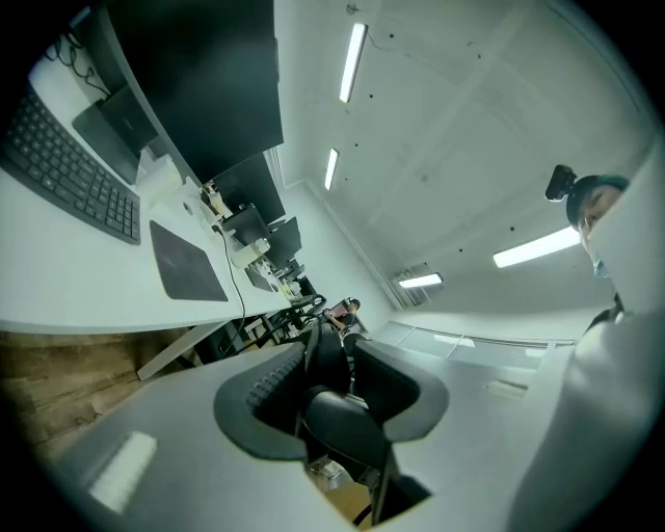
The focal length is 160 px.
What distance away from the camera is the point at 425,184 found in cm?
228.6

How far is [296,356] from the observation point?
0.088 meters

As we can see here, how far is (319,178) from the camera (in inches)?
175.20

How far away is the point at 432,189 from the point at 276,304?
2863mm

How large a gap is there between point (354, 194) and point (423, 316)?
11.010 ft

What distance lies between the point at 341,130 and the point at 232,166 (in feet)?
11.644

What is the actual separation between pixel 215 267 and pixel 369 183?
3.554 m

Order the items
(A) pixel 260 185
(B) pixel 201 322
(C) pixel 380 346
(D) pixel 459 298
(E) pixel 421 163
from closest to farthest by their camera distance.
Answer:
1. (C) pixel 380 346
2. (B) pixel 201 322
3. (A) pixel 260 185
4. (E) pixel 421 163
5. (D) pixel 459 298

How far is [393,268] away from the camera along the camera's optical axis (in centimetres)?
440.2

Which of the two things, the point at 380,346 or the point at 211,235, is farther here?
the point at 211,235

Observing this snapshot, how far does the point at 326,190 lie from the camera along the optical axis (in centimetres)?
452.8

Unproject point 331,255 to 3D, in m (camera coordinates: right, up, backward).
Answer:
(-0.005, 0.266, -4.251)

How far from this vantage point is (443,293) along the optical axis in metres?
3.201

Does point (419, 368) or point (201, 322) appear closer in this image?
point (419, 368)

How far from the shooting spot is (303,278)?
3.703m

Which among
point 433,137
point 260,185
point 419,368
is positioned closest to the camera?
point 419,368

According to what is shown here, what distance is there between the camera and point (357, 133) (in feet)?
8.438

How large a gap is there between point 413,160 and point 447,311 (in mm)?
2832

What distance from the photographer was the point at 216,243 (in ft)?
2.059

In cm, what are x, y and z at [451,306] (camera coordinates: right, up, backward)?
(238.4, -82.5, -264.6)

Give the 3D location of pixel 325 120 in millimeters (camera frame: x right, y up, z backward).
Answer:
(-145, 3288, -2805)

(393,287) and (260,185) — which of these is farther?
(393,287)

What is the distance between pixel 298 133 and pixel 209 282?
401.9 cm
